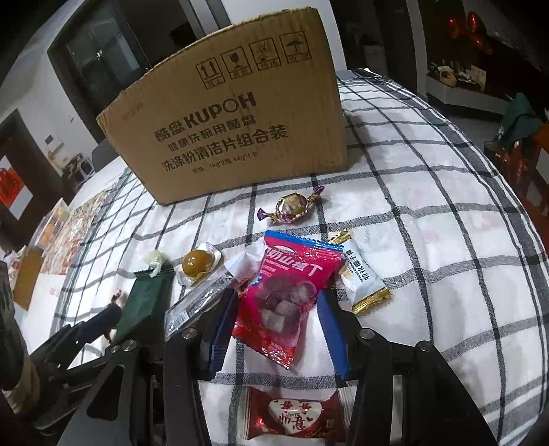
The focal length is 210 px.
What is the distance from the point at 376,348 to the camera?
0.064 meters

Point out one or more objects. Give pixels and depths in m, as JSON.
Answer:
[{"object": "red heart candy", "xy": [295, 415], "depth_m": 0.076}, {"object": "purple candy", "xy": [292, 206], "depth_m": 0.162}, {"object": "white-gold packet", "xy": [362, 274], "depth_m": 0.120}]

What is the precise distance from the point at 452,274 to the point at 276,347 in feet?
0.410

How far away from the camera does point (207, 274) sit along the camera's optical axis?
16.3 centimetres

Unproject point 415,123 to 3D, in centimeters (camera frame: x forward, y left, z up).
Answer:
(21.2, -18.7, 15.3)

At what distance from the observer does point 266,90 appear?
0.129 metres

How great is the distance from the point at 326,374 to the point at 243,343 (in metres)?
0.057

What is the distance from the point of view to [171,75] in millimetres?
114

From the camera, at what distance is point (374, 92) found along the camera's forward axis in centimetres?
30.3

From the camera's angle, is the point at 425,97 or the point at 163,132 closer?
the point at 163,132

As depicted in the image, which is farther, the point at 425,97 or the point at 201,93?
the point at 425,97

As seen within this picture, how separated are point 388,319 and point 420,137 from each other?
0.714 ft

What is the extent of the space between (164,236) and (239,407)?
18.8 cm

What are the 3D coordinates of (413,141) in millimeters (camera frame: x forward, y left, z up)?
(192, -159, 111)

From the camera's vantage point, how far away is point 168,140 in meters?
0.167

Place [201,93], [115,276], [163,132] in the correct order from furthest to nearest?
1. [115,276]
2. [163,132]
3. [201,93]

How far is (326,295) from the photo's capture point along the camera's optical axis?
10.8 centimetres

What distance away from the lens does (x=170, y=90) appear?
0.409 feet
